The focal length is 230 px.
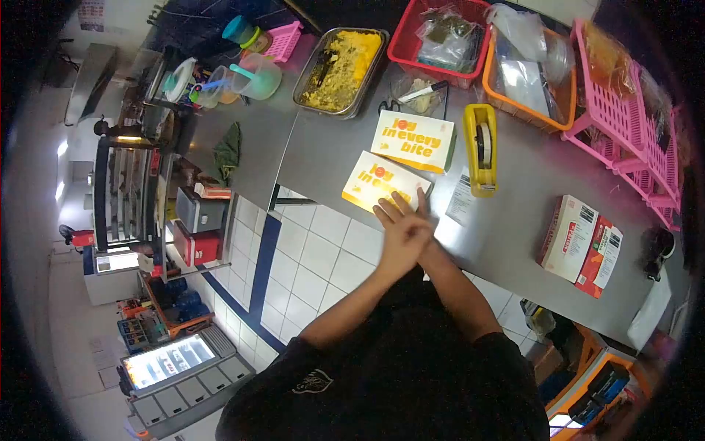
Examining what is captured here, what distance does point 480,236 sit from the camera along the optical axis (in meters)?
0.46

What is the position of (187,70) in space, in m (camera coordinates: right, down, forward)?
(-0.826, -0.736, 0.707)

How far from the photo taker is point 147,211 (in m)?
1.26

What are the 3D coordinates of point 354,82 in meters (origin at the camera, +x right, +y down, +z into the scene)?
(0.001, -0.383, 0.555)

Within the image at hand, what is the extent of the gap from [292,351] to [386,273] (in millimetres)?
210

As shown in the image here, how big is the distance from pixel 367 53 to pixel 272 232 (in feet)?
5.39

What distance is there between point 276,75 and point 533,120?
808 millimetres

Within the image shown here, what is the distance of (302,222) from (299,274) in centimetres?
42.7

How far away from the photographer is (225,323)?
237.8cm

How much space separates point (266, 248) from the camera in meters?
1.88

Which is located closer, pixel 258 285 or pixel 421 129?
pixel 421 129

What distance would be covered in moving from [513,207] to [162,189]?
6.632ft

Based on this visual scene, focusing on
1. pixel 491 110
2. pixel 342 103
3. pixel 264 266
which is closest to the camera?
pixel 491 110

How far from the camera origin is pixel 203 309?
263.1cm

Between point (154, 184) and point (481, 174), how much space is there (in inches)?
78.79

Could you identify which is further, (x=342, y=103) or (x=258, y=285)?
(x=258, y=285)

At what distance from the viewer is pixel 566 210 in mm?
324

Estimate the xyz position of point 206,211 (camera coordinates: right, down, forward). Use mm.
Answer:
(-1378, -69, 1793)

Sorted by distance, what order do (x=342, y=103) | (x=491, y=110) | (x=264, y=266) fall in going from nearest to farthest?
1. (x=491, y=110)
2. (x=342, y=103)
3. (x=264, y=266)

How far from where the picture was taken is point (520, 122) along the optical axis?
15.02 inches

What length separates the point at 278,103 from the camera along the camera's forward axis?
0.76m

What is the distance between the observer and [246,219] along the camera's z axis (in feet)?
6.28

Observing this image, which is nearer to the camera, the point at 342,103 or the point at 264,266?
the point at 342,103
